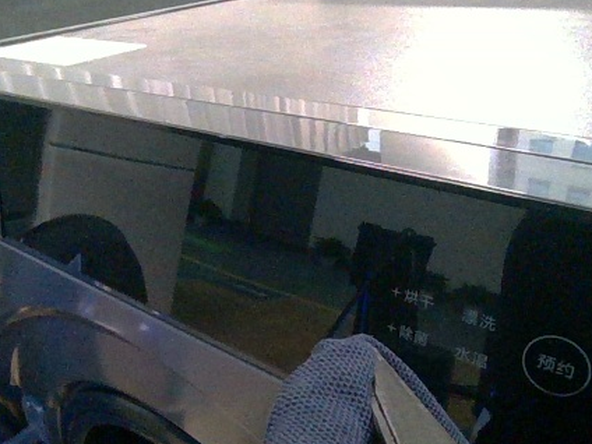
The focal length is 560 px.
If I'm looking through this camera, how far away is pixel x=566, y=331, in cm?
Approximately 15.7 cm
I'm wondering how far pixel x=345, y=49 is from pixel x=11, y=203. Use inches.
Approximately 9.1 in
